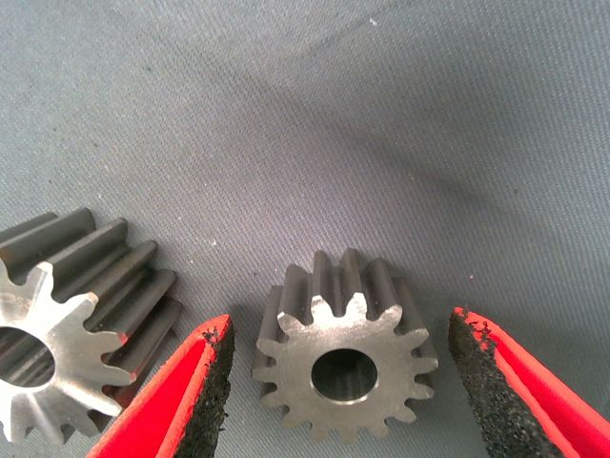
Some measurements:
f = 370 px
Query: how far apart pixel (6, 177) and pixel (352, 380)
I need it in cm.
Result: Approx. 10.3cm
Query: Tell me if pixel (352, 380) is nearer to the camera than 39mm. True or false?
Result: False
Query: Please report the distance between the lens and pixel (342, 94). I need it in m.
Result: Approx. 0.086m
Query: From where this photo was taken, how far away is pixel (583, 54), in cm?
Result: Approx. 8.2cm
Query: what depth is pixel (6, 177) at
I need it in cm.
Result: Approx. 9.4cm
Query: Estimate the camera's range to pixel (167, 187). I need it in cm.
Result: Approx. 9.4cm
